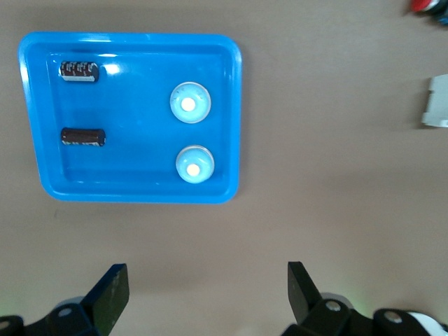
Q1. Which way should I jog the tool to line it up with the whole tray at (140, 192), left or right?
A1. Left

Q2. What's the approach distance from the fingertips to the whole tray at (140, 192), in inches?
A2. 12 in

